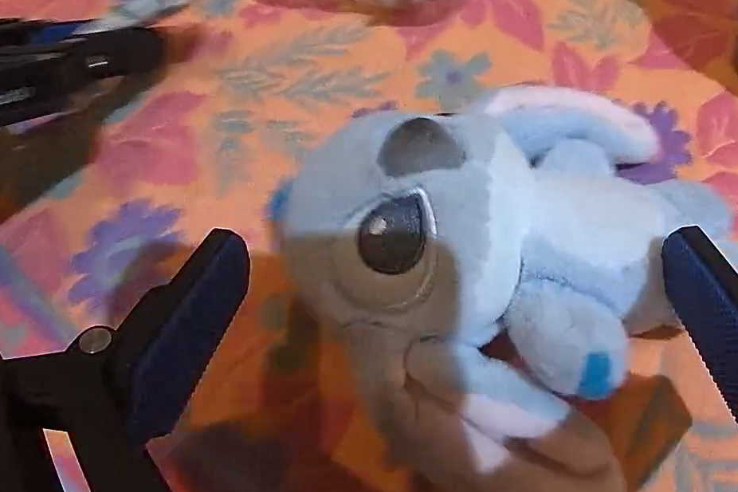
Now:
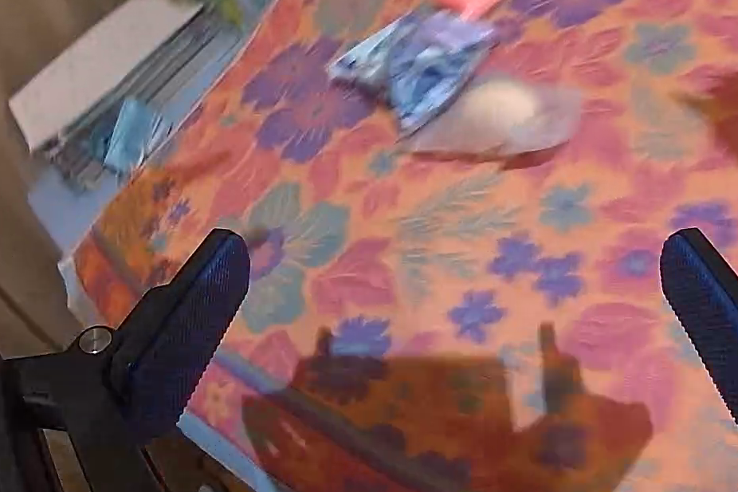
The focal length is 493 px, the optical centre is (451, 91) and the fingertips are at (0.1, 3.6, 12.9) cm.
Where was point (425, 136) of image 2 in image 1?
out of view
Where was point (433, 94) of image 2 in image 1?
out of view
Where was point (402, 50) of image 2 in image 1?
out of view
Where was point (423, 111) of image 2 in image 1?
out of view
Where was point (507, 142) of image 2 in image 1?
out of view
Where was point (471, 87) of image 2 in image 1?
out of view
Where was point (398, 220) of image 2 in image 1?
[222, 72]
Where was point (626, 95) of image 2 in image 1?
out of view
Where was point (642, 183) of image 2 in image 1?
[561, 68]
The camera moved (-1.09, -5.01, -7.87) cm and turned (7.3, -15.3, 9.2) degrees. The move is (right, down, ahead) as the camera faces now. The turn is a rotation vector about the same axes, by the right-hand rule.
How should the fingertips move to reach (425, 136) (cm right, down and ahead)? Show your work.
In image 1: out of view, so can't triangulate
Estimated depth ≈ 33.8 cm
Right of the camera = (x - centre x) × depth / focal length = (425 - 451) × 33.8 / 493 = -1.8 cm
Down from the camera = (y - centre y) × depth / focal length = (136 - 91) × 33.8 / 493 = 3.1 cm
Offset = (right, down, depth) - fingertips = (-1.8, 3.1, 33.8) - (0.1, 3.6, 12.9) = (-1.9, -0.5, 20.9) cm
Would the fingertips close on that exact spot? no
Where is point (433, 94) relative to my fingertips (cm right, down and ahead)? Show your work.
In image 1: out of view, so can't triangulate
Estimated depth ≈ 34.9 cm
Right of the camera = (x - centre x) × depth / focal length = (433 - 451) × 34.9 / 493 = -1.3 cm
Down from the camera = (y - centre y) × depth / focal length = (94 - 91) × 34.9 / 493 = 0.2 cm
Offset = (right, down, depth) - fingertips = (-1.3, 0.2, 34.9) - (0.1, 3.6, 12.9) = (-1.4, -3.4, 22.0) cm
Would the fingertips close on that exact spot? no
